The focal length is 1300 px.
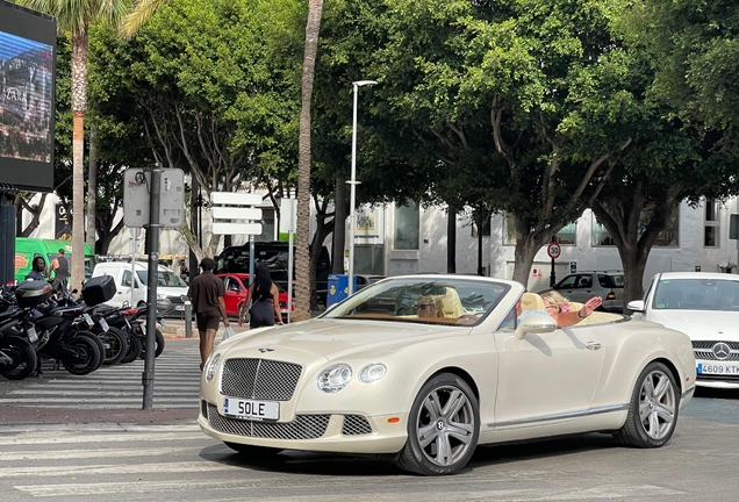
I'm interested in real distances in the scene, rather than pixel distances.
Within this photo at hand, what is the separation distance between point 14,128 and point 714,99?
1314cm

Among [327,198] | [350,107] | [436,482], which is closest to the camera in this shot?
[436,482]

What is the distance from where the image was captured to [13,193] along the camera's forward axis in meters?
24.7

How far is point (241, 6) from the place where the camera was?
4562 centimetres

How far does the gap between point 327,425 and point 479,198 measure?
32.3m

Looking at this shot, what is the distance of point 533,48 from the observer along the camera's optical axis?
33.6 metres

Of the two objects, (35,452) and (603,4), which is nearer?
(35,452)

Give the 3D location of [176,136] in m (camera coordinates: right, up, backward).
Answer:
(-7.34, 4.34, -49.31)

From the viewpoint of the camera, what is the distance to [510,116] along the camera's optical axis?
1485 inches

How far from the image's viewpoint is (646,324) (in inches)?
439

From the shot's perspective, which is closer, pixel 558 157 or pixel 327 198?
pixel 558 157

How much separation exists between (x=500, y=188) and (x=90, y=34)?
683 inches

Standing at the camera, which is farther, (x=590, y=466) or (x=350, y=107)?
(x=350, y=107)

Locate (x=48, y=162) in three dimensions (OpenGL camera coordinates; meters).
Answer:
(-5.99, 1.66, -24.23)

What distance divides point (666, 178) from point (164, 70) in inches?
714

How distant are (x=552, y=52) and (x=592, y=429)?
80.2ft

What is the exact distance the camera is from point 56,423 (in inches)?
479

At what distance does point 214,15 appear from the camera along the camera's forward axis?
45.3 m

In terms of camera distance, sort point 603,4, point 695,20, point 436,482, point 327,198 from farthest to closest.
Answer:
point 327,198, point 603,4, point 695,20, point 436,482

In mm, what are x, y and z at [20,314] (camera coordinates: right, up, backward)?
(-4845, -879, -18031)

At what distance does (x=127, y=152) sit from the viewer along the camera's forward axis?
51094mm

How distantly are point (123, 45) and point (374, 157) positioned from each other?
35.9 feet

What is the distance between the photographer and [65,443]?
34.4 feet
